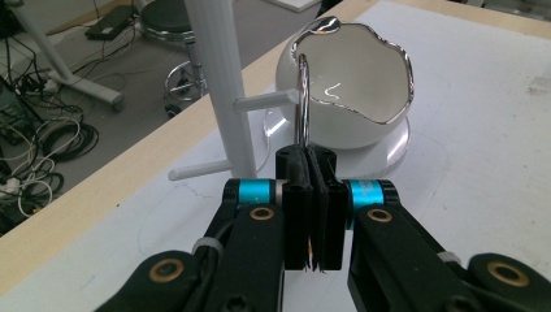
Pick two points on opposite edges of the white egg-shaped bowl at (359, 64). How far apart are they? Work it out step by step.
Real span ~ 12.0 cm
Edge pixels: (310, 25), (384, 134)
Span in pixels = sqrt((384 - 310)**2 + (134 - 25)**2) = 132 px
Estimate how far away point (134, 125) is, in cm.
133.3
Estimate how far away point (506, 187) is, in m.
0.278
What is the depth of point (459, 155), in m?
0.306
